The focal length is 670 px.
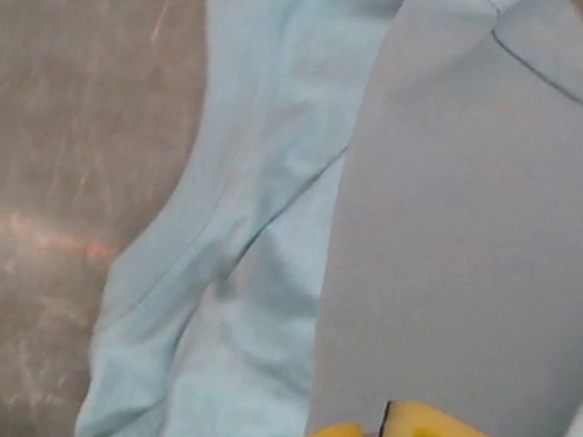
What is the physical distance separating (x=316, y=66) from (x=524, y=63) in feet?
0.26

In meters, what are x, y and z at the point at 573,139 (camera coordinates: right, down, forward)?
(0.107, -0.030, 0.242)

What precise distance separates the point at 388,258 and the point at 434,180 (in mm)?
35

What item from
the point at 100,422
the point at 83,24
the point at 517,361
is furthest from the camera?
the point at 100,422

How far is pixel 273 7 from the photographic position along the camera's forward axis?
25.7 centimetres

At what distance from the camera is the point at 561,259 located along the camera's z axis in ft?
0.81

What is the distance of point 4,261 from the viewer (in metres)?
0.30

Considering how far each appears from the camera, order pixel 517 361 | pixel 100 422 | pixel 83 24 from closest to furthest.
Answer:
1. pixel 517 361
2. pixel 83 24
3. pixel 100 422

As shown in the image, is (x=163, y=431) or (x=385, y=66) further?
(x=163, y=431)

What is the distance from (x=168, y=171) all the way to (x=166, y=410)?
0.10 m

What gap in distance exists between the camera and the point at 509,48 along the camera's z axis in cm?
24.1

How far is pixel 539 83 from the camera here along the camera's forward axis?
24.2 cm

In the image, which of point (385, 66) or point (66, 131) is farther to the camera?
point (66, 131)

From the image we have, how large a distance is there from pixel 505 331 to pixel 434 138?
0.08 metres

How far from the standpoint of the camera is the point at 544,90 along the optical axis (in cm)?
24.2

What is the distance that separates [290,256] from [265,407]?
0.07 metres

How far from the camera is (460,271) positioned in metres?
0.25

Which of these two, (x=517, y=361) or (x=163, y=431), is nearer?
(x=517, y=361)

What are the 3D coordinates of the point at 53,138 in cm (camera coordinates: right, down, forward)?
(-9.6, -3.3, 28.3)

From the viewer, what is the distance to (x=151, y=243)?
284mm

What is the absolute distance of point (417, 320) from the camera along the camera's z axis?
255mm

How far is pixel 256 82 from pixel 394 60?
5.5 centimetres

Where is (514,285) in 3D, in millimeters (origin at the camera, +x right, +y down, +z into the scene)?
(86, 26, 250)
